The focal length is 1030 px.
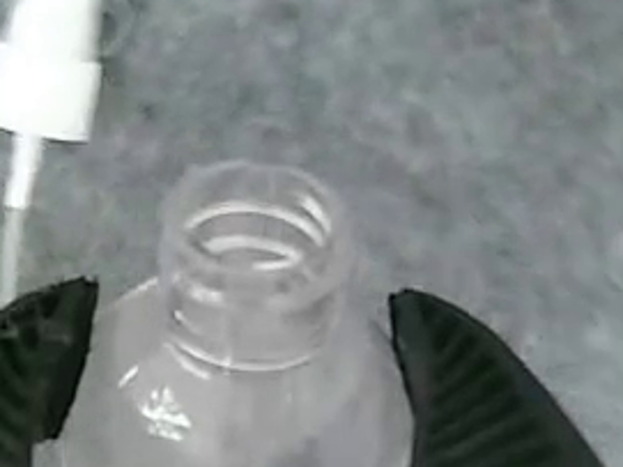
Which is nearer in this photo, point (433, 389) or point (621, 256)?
point (433, 389)

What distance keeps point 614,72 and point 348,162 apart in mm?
72

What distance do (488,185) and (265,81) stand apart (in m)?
0.063

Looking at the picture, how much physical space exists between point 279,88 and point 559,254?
87mm

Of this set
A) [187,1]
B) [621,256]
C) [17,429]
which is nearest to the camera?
[17,429]

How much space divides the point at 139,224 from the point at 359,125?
58 mm

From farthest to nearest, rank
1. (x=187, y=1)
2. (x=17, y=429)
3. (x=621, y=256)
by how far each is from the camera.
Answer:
(x=621, y=256) → (x=187, y=1) → (x=17, y=429)

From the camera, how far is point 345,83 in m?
0.244

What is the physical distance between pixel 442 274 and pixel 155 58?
0.296 ft

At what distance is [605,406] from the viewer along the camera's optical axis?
284mm

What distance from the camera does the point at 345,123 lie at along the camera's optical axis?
24.6 cm

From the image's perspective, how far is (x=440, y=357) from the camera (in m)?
0.122

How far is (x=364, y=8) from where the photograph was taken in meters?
0.241

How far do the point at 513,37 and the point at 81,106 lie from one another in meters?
0.107

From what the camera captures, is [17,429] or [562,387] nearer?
[17,429]

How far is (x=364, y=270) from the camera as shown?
257mm

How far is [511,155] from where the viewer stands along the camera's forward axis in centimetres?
26.1

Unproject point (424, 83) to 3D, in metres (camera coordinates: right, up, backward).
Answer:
(0.027, 0.036, -0.249)

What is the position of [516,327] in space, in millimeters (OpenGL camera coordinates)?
(53, -24, -273)

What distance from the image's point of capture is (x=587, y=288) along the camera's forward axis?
275mm

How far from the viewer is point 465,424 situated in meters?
0.110

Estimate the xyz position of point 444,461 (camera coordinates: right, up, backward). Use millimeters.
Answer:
(13, -22, -104)

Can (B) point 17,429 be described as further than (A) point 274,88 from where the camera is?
No
